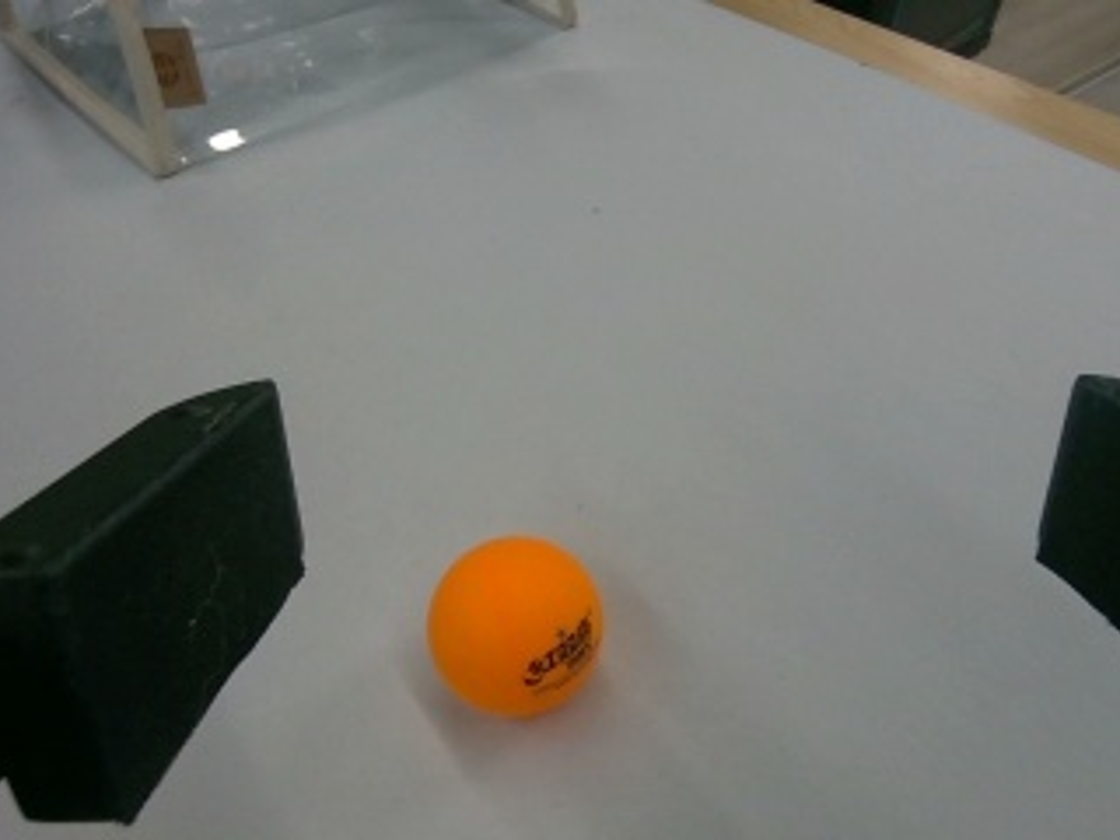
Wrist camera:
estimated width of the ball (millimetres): 39
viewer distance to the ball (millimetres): 161
